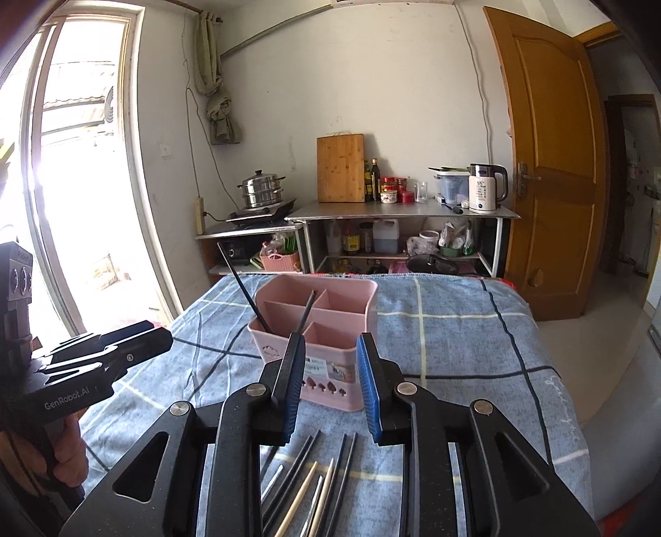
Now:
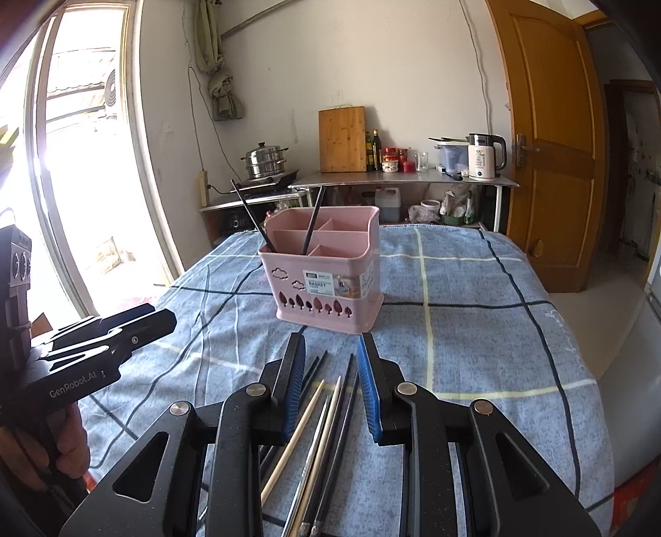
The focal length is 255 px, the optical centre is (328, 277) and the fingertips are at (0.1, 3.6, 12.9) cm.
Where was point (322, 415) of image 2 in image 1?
[315, 494]
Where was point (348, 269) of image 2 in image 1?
[342, 359]
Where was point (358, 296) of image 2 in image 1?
[352, 381]
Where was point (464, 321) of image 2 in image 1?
[462, 395]
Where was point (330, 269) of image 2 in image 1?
[324, 356]
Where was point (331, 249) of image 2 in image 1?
[325, 327]
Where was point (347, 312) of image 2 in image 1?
[341, 392]
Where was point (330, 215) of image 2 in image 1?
[325, 285]
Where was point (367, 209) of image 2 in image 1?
[365, 283]
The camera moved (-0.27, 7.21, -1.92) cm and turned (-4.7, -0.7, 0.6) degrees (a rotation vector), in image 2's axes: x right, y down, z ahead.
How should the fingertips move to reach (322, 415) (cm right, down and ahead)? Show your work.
Match in image 1: (315, 494)
Lens distortion: too large to triangulate
Estimated depth ≈ 22.5 cm
Right of the camera ≈ -0.6 cm
Down from the camera ≈ 13.6 cm
From the fingertips = (right, down, depth) - fingertips = (-0.6, 13.6, 22.5) - (0.1, 3.6, 12.9) = (-0.7, 10.0, 9.6) cm
Between the fingers? no
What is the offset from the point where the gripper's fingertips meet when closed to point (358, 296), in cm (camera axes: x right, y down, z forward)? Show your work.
Match in image 1: (352, 381)
Lens distortion: too large to triangulate
Estimated depth ≈ 29.7 cm
Right of the camera = (x - centre x) · depth / focal length = (358 - 328) · 29.7 / 255 = 3.5 cm
Down from the camera = (y - centre y) · depth / focal length = (296 - 277) · 29.7 / 255 = 2.2 cm
From the fingertips = (right, down, depth) - fingertips = (3.5, 2.2, 29.7) - (0.1, 3.6, 12.9) = (3.4, -1.4, 16.8) cm
Between the fingers? no
